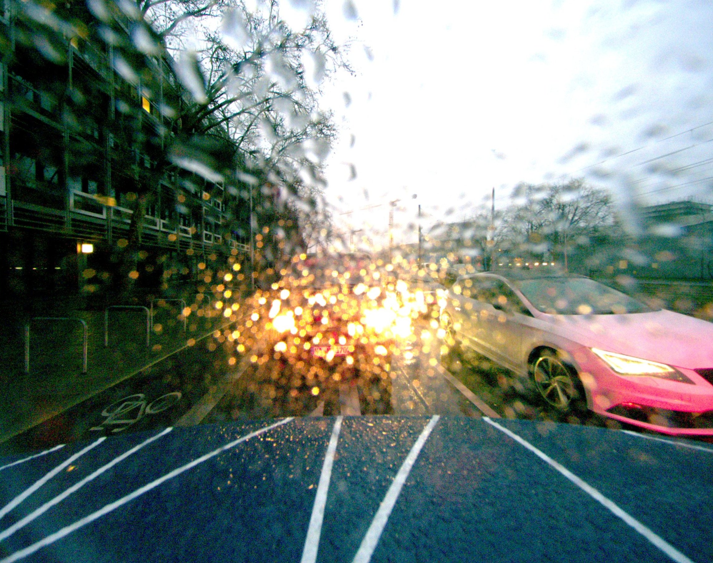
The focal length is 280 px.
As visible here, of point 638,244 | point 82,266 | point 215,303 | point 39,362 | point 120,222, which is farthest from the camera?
point 638,244

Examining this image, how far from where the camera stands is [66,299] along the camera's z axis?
14227 mm

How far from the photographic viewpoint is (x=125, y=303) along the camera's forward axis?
10770mm

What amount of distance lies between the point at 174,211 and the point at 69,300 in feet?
41.4

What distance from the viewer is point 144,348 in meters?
6.17

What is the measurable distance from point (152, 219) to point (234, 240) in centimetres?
1766

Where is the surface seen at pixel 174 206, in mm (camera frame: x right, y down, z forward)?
(-16157, -6623, 24023)

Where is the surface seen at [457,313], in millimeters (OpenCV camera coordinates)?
(1776, 571, 5228)

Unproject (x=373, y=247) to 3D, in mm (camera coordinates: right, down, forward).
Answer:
(3801, -8211, 68154)

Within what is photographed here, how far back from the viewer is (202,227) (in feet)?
90.0

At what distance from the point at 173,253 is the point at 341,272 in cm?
2596

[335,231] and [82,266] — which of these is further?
[335,231]

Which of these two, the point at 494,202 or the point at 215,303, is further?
the point at 494,202

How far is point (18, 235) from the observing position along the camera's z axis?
12.4m

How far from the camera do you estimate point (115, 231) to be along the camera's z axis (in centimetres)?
1581

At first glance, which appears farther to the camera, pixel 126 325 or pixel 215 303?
pixel 215 303

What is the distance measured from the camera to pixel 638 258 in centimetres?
4162

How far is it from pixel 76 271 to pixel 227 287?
375 inches

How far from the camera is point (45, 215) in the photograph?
1171 centimetres

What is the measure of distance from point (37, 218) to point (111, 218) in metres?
4.22

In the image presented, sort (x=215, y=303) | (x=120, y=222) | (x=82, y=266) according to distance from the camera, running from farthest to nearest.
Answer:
(x=120, y=222)
(x=82, y=266)
(x=215, y=303)

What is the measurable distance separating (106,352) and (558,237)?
78.9 meters

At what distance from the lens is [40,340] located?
649cm
